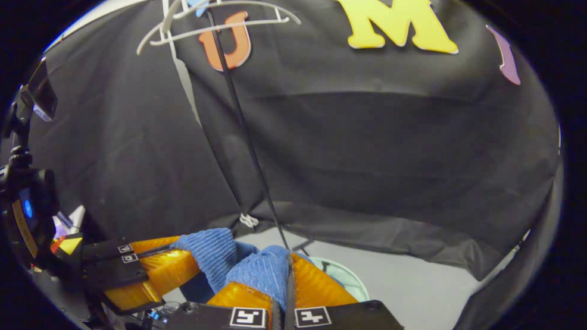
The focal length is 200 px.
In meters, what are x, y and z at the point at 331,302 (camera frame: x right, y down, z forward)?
(0.020, 0.075, 0.068)

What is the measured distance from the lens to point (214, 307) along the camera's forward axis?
5.4 centimetres

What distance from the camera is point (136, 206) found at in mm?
852

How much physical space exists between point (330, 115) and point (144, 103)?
0.773m

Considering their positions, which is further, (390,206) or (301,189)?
(301,189)

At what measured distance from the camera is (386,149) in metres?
0.566

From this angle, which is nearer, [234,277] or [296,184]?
[234,277]

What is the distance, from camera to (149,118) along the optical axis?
2.111 feet

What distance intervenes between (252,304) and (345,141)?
602 millimetres

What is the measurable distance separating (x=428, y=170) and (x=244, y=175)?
30.36 inches

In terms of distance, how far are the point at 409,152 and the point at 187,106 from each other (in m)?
0.834

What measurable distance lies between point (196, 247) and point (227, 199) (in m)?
0.815

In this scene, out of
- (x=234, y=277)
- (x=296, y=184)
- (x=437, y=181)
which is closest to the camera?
(x=234, y=277)

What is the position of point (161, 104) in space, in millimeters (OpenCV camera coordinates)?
(-542, -305, 620)

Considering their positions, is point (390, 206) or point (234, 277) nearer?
point (234, 277)

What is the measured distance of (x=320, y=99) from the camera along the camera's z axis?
22.58 inches

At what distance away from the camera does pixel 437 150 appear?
19.09 inches

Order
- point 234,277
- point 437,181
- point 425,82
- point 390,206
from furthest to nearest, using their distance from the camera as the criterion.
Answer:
point 390,206
point 437,181
point 425,82
point 234,277

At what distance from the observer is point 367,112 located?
536 millimetres

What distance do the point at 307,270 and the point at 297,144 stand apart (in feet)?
1.999

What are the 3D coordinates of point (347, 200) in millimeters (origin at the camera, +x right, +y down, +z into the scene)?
(219, 157, 726)

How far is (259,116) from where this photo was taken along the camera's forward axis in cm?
69.5

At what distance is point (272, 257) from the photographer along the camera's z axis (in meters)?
0.117
